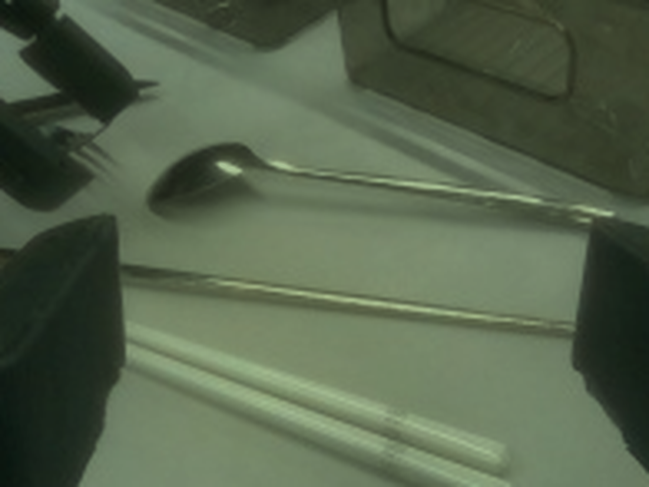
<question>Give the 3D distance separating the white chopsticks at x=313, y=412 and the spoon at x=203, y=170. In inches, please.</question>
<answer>4.6 in</answer>
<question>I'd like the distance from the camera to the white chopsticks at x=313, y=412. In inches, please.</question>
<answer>8.4 in</answer>
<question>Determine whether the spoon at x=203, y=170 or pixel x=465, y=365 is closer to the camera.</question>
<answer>pixel x=465, y=365</answer>
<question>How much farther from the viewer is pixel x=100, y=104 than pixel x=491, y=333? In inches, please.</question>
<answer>1.8 in</answer>
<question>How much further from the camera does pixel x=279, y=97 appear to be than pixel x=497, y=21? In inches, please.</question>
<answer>3.1 in</answer>
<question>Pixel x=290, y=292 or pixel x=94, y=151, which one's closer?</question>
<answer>pixel x=290, y=292</answer>
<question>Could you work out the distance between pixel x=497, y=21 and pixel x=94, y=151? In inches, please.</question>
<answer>7.3 in</answer>
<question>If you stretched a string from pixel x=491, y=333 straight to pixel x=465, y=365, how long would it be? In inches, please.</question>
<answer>0.6 in</answer>
